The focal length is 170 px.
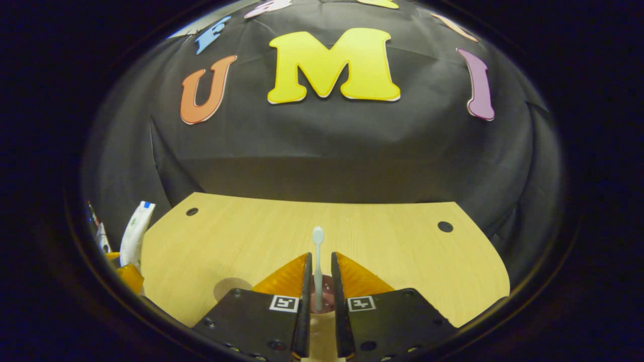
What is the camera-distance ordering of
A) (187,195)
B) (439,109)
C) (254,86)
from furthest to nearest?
1. (187,195)
2. (254,86)
3. (439,109)

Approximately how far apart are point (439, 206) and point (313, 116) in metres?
0.461

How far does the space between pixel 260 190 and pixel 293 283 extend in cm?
46.4

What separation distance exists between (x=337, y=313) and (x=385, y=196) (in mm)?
444

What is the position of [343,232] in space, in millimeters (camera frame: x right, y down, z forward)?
(54, 89, 357)

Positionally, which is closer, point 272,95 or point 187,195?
point 272,95

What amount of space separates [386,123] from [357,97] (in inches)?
3.89

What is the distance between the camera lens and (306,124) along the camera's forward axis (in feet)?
1.266

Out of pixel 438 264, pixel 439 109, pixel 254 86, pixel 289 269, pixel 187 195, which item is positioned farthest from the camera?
pixel 187 195

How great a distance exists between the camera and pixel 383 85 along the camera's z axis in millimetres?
289

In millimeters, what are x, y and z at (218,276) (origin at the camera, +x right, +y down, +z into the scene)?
(-195, 174, 239)

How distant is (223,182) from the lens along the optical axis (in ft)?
1.726

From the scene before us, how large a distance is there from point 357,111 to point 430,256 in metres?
0.403

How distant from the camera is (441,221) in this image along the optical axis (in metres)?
0.349

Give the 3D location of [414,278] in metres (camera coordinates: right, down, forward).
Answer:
(0.169, 0.164, 0.225)

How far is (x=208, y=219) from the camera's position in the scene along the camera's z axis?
15.83 inches

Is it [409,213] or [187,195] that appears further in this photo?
[187,195]

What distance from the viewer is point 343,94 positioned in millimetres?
322

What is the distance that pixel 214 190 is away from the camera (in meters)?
0.554

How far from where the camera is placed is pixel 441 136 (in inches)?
12.71

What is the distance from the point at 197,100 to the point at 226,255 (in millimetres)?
587

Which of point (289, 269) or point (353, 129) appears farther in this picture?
point (353, 129)

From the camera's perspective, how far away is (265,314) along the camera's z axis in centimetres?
5.4
